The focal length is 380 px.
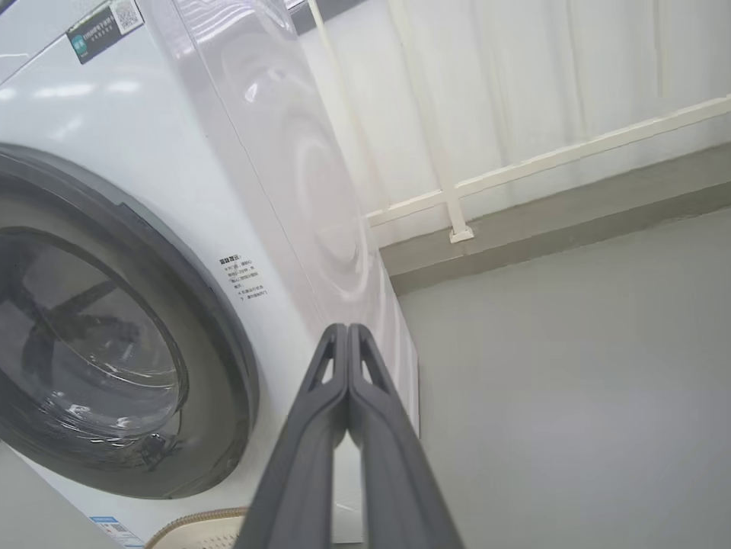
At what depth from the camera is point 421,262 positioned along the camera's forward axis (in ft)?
4.04

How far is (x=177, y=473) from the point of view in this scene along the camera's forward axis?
1.474 ft

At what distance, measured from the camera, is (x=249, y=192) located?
0.33m

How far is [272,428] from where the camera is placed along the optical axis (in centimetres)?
43.2

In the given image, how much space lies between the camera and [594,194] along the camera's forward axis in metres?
1.21

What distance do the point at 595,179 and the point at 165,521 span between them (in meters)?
1.48

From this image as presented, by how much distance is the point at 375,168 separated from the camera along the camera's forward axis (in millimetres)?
1241

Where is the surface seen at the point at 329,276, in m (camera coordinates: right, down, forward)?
(-0.047, 0.003, 0.468)

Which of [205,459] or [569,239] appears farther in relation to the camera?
[569,239]

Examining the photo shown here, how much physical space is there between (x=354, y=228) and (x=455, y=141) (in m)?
0.69

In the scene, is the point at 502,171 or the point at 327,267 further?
the point at 502,171

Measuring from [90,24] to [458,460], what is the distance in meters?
0.72

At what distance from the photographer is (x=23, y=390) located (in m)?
0.47

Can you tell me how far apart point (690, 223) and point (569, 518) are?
34.68 inches

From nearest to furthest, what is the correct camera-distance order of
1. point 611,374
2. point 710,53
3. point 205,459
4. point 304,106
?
point 205,459 → point 304,106 → point 611,374 → point 710,53

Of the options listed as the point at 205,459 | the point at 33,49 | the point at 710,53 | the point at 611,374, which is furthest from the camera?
the point at 710,53

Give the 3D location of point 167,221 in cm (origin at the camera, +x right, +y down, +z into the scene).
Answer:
(-18.0, -4.8, 32.9)

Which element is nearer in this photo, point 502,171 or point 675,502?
point 675,502

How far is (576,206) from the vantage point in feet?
3.86

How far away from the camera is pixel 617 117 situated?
1094mm

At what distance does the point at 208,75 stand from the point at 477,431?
26.32 inches

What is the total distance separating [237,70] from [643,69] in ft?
3.70

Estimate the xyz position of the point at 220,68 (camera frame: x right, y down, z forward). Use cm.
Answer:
(-12.9, -18.2, 33.4)
